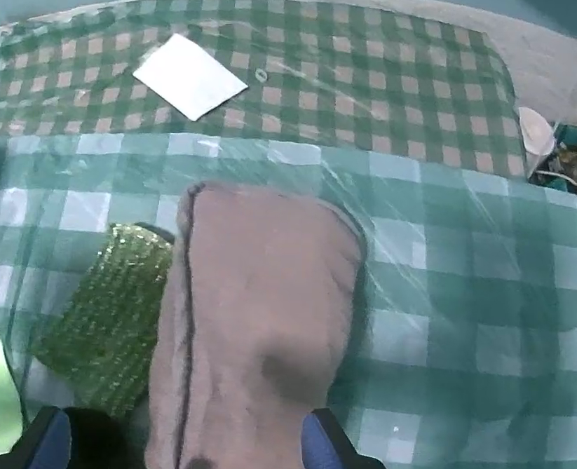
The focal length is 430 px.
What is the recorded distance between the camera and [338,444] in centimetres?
9.5

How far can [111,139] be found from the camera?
0.951ft

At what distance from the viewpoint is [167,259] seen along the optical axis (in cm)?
25.0

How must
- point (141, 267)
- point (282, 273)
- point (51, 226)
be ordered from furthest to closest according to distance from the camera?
point (51, 226), point (141, 267), point (282, 273)

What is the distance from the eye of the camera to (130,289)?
0.785ft

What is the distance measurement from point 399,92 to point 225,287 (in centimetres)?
62.0

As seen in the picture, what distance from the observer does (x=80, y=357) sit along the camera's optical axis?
226mm

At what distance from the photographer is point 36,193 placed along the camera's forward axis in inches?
10.82

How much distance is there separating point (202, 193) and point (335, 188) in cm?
8.7

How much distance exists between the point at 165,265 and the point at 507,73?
767mm

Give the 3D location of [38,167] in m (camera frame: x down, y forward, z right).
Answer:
(-0.057, 0.281, -0.181)

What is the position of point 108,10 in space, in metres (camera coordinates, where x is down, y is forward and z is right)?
(-0.464, 0.729, -0.323)

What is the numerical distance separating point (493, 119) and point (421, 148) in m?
0.163

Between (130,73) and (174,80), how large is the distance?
0.101m

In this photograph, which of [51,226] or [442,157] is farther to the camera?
[442,157]

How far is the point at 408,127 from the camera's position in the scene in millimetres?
697

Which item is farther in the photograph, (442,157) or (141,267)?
(442,157)

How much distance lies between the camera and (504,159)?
26.22 inches

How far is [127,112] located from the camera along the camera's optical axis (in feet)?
2.296

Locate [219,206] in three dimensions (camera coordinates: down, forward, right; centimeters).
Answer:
(-1.6, 24.0, -3.8)

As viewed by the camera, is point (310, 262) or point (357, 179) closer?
point (310, 262)

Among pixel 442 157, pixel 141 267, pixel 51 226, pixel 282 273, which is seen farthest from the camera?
pixel 442 157

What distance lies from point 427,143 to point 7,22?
87.1 centimetres
